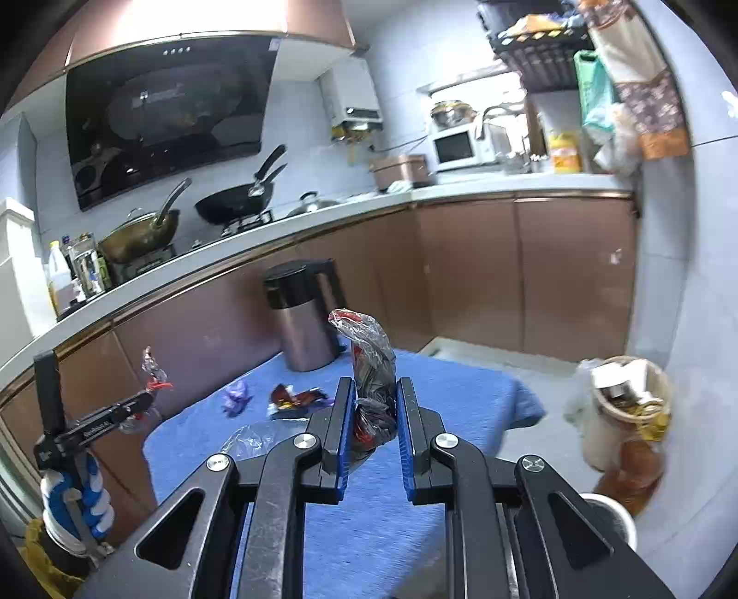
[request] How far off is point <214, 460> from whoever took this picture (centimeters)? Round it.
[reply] 6 cm
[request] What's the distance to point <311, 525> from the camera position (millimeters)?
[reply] 277 mm
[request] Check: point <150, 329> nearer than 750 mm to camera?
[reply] Yes
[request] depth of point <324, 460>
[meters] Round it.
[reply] 0.07 m
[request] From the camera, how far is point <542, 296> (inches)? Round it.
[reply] 37 in
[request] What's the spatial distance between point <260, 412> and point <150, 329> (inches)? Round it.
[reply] 13 in
